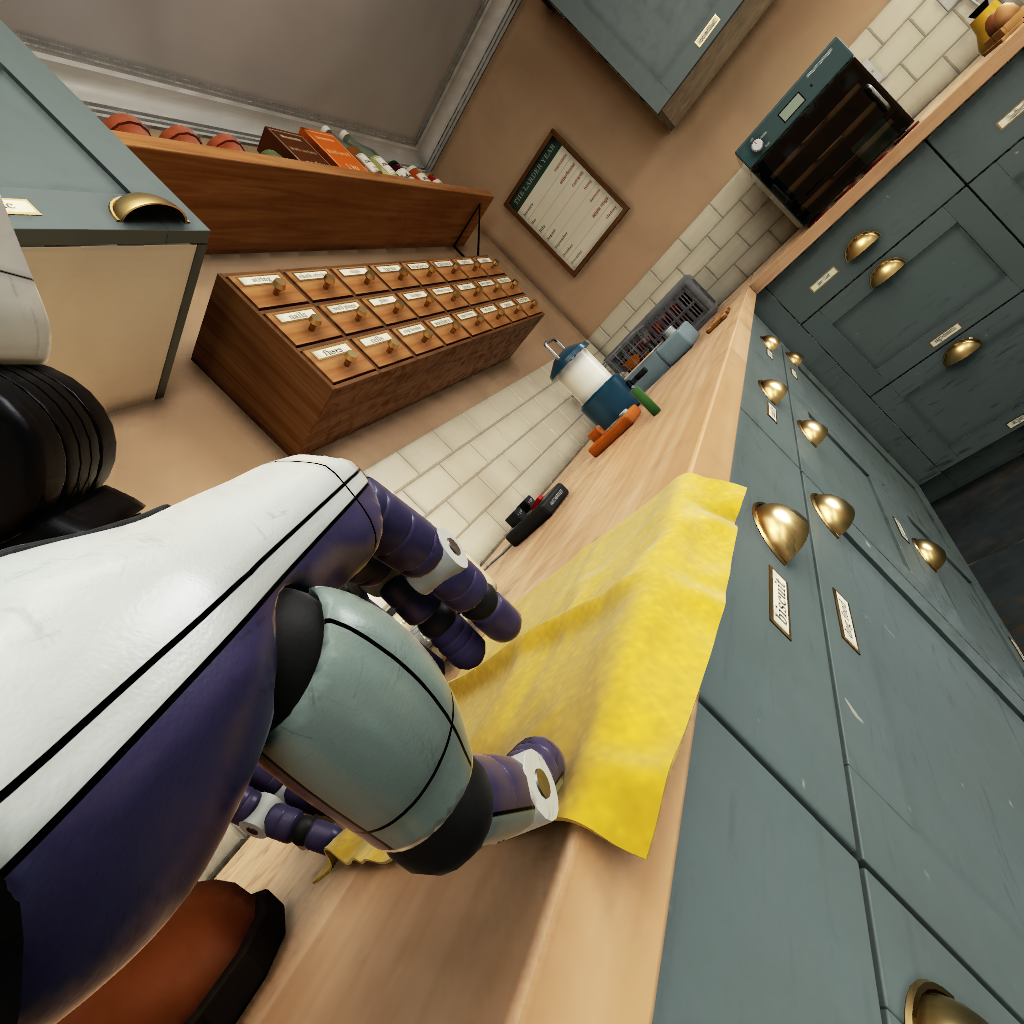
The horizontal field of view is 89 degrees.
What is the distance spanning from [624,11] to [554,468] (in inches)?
56.29

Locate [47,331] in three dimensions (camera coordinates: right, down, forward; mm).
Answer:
(-196, -76, 220)

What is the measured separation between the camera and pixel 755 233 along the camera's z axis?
1963 millimetres

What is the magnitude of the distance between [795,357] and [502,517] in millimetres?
937

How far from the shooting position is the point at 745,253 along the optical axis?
200.4 cm

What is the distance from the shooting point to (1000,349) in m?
1.396

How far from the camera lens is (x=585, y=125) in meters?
2.031

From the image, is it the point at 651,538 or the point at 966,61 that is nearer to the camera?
the point at 651,538

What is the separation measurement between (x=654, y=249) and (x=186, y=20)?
5.317 feet

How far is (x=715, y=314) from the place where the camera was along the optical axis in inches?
69.61

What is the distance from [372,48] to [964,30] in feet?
5.953

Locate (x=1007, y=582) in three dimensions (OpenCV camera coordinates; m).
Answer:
(1.166, 0.166, 1.225)

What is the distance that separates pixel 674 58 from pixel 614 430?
4.782 feet

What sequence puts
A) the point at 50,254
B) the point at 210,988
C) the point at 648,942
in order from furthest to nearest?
the point at 50,254 → the point at 210,988 → the point at 648,942

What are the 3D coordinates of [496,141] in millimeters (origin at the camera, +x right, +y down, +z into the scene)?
(-65, -1551, 2180)

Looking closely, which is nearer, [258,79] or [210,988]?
[210,988]

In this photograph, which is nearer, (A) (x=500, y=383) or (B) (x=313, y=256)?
(B) (x=313, y=256)

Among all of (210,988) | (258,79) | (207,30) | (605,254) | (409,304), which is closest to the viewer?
(210,988)

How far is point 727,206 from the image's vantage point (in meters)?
1.961

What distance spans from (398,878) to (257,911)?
0.356 ft

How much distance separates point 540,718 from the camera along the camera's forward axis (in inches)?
7.77

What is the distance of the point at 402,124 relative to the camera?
2.093m

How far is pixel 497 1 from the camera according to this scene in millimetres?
1937
